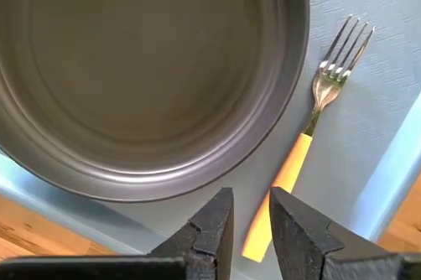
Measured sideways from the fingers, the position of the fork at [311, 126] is 2.2 inches right.
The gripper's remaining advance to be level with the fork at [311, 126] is 4.6 inches.
